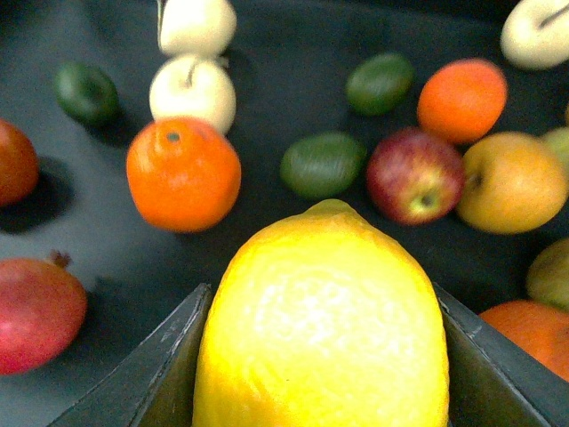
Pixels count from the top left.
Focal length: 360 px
Is the surface at [266, 403] at a shallower depth than the surface at [495, 171]?
(1) No
(2) Yes

(2)

Of the surface at [67, 163] and the surface at [385, 197], which sits deeper in the scene?
(1) the surface at [67, 163]
(2) the surface at [385, 197]

(1)

Need depth of the surface at [155, 166] from the camera.
(1) 23.5 centimeters
(2) 42.3 centimeters

(1)

Say which is nearer to the lens: the surface at [323, 297] or the surface at [29, 243].
(1) the surface at [323, 297]
(2) the surface at [29, 243]

(1)

I'm wondering how far the surface at [67, 163] is from the surface at [29, 243].
(1) 8.2 centimeters
(2) 16.2 centimeters

(1)

If I drew a straight line from the surface at [266, 403] to the surface at [495, 171], how long would it be?
(1) 7.9 centimeters
(2) 14.3 centimeters
(3) 25.8 centimeters
(4) 46.5 centimeters

(3)

